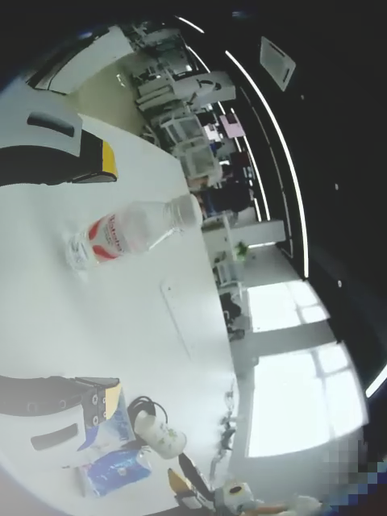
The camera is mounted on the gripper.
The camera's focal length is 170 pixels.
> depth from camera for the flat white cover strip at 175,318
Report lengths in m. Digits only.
0.465
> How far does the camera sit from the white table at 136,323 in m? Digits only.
0.307
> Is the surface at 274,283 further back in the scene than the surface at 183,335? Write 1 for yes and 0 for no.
1
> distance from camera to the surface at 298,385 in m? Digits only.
1.735
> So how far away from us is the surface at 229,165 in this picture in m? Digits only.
2.270
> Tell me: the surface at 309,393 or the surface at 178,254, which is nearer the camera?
surface at 178,254
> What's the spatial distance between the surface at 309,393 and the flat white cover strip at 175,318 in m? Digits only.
2.555
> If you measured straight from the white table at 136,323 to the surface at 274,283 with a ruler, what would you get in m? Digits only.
4.626
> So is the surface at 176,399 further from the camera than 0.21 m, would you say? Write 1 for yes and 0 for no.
1
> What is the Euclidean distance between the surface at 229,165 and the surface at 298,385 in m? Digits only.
3.529
